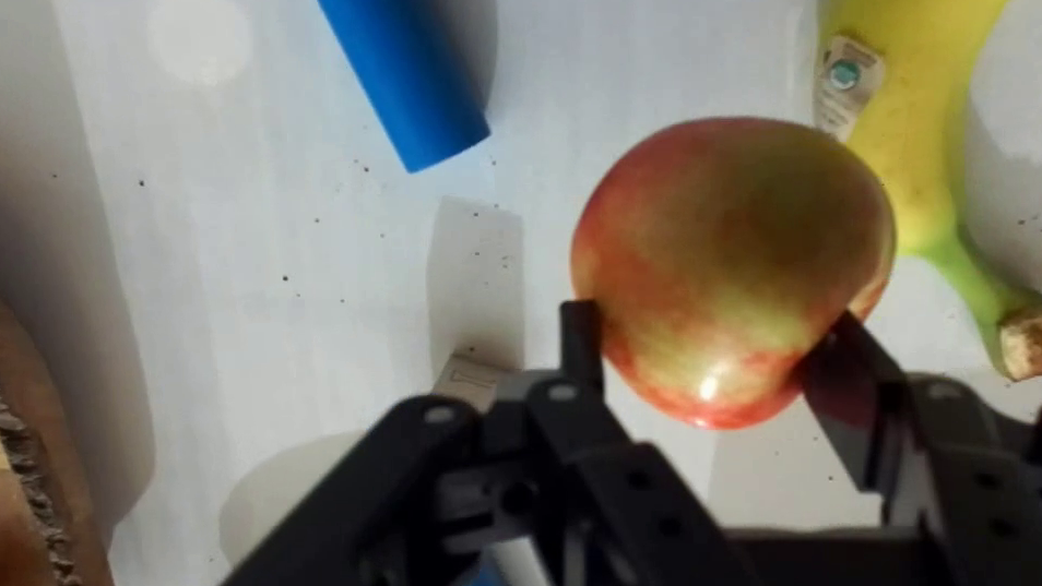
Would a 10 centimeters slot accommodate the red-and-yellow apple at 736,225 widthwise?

Yes

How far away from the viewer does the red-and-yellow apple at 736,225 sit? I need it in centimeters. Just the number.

14.4

